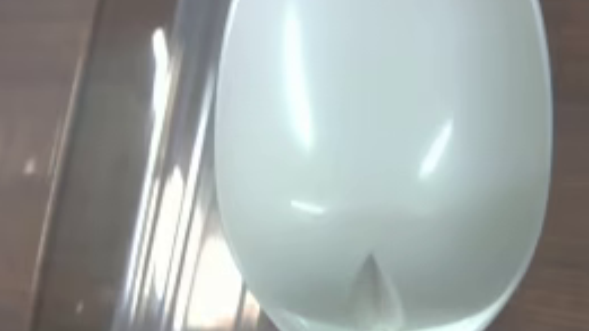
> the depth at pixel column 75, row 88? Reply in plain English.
Maybe 34.6 cm.
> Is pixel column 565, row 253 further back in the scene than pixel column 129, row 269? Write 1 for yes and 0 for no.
0
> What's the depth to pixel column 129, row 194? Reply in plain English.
The camera is 32.2 cm from pixel column 129, row 194.
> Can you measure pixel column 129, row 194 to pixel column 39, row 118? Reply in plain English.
About 6.3 cm, straight-line.
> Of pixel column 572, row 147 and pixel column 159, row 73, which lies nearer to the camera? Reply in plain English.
That's pixel column 572, row 147.
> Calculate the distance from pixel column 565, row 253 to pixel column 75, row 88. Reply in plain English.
Best guess: 22.5 cm.
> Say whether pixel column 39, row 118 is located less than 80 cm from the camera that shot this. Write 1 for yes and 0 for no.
1
